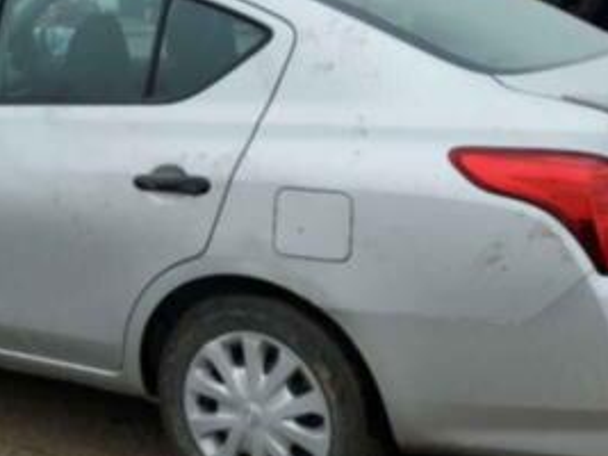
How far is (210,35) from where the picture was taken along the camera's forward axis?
3.22 metres

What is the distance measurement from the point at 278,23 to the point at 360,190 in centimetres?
55

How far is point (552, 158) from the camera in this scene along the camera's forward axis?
9.07 ft

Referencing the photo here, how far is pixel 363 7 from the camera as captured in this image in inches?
127

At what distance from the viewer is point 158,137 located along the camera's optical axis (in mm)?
3159

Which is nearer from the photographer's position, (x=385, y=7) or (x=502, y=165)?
(x=502, y=165)

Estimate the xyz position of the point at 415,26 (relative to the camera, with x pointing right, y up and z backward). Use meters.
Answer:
(0.30, 0.54, -3.23)

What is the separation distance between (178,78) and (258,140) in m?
0.35

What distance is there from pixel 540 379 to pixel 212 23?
4.14 ft

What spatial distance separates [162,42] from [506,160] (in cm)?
105

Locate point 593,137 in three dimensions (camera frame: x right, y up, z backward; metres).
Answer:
(0.65, 0.21, -2.78)

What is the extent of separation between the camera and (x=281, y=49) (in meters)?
3.10

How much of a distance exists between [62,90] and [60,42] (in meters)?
0.16

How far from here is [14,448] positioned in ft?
12.3

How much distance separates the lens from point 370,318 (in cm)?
292

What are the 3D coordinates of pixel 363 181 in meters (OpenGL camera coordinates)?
(0.14, 0.11, -2.88)

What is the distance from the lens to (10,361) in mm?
3594

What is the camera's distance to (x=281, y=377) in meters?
3.11

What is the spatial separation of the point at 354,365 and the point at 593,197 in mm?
729
